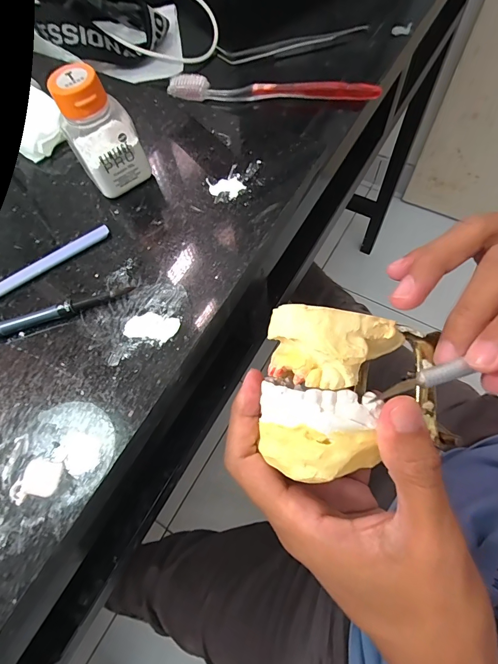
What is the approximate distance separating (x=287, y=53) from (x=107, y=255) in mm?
271

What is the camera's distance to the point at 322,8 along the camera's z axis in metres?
0.413

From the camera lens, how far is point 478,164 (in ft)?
3.070

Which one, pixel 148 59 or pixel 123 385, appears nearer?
pixel 123 385

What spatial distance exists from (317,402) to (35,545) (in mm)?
156

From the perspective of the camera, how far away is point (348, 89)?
11.81 inches

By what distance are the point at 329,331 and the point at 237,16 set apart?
1.466 ft

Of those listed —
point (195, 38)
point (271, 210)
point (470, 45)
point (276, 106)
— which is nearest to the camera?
point (271, 210)

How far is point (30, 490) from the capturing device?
0.611 ft

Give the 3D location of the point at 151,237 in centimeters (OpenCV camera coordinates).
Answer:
(-6.8, -6.6, 24.5)

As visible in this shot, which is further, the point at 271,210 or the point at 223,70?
the point at 223,70

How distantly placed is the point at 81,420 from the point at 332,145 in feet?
0.883

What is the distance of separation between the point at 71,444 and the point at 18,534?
47mm

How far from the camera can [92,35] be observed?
33.2 centimetres

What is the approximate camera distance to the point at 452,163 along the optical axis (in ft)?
3.167

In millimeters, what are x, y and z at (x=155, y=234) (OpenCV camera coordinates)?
(-65, -68, 246)

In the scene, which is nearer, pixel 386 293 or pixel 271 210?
pixel 271 210

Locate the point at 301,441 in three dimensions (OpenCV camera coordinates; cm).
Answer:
(2.2, 4.6, 15.0)

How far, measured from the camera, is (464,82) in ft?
2.922

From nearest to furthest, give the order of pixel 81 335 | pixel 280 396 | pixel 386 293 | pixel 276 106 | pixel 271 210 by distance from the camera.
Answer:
1. pixel 280 396
2. pixel 81 335
3. pixel 271 210
4. pixel 276 106
5. pixel 386 293

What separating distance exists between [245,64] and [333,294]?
515 mm

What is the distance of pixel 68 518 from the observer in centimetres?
17.9

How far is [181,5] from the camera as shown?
0.395m
